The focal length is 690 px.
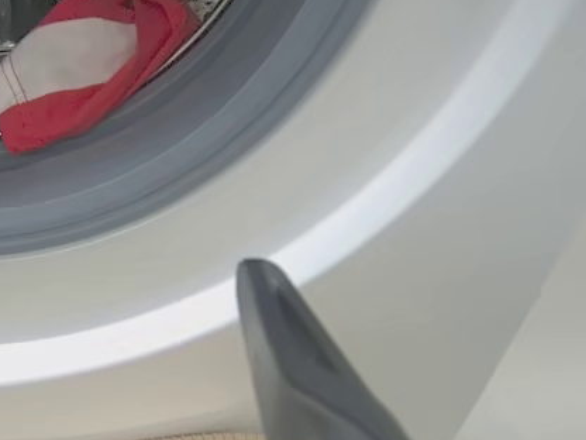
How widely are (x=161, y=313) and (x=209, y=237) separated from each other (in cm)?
5.0

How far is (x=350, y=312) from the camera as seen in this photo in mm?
380

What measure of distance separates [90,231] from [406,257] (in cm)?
15.6

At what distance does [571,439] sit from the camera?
0.715m

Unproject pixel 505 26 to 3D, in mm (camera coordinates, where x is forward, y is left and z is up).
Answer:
(300, -81, 77)

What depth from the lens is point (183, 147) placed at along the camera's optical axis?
29.1 centimetres

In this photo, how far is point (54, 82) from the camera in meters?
0.318

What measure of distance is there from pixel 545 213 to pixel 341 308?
4.19 inches

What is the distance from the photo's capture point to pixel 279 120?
11.84 inches

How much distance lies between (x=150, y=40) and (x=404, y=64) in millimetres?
115

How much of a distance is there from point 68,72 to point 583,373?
0.647 m

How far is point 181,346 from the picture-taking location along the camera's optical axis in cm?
36.7

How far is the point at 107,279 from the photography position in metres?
0.330

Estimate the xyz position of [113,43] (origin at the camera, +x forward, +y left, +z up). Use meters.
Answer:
(0.325, 0.085, 0.087)

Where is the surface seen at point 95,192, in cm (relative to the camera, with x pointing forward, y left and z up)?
(29.3, 8.5, 1.2)

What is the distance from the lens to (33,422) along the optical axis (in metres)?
0.373

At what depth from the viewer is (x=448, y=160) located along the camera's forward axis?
12.80 inches

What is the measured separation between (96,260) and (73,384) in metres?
0.089
